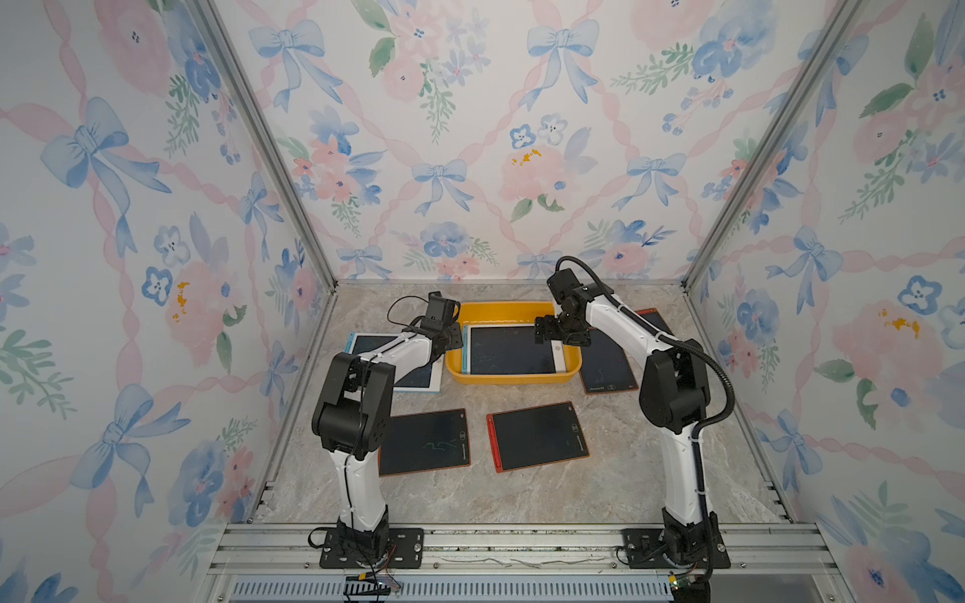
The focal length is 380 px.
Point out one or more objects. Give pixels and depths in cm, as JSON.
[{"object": "aluminium mounting rail", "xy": [452, 550], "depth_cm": 76.9}]
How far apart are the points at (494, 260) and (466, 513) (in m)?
0.732
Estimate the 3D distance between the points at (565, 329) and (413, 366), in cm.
36.6
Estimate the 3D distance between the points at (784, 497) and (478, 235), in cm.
101.3
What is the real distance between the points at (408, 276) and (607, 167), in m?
0.687
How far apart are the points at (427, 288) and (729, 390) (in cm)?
90.2
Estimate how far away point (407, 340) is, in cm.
67.2
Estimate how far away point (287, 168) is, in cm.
95.6
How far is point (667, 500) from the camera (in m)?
0.680
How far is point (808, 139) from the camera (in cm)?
81.4
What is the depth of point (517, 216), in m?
1.082
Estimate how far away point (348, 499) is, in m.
0.597
